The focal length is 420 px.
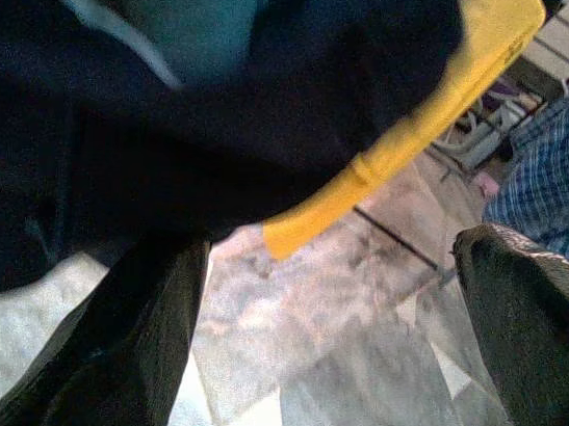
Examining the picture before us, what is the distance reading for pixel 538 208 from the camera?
26.71 inches

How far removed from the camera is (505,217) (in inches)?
28.03

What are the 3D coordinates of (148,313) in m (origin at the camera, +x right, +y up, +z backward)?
(-0.021, -0.015, -0.064)

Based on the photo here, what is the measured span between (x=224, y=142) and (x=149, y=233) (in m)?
0.024

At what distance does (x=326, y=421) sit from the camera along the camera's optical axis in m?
0.777

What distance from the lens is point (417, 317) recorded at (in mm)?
1050

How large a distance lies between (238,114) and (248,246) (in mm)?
909

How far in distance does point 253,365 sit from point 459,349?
0.558 metres

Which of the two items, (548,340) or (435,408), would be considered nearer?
(548,340)

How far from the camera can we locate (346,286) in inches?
40.14

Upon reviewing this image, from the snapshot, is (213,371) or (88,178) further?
(213,371)

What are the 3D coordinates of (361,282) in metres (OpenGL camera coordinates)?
(0.193, -0.174, -1.051)

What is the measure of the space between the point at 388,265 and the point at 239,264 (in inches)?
17.15

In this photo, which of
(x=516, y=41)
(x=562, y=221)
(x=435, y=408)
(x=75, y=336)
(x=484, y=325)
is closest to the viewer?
(x=75, y=336)

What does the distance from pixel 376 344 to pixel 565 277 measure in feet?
3.043

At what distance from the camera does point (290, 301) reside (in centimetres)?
92.0

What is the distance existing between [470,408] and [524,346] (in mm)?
1028

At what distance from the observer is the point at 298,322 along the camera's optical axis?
2.928 feet

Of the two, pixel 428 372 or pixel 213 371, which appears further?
pixel 428 372

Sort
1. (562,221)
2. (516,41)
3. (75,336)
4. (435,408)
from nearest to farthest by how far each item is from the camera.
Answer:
(75,336)
(516,41)
(562,221)
(435,408)

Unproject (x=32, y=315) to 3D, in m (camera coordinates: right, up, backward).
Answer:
(-0.411, -0.167, -0.684)

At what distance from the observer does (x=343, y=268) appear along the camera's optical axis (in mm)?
1056

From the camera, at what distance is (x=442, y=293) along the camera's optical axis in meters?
1.155
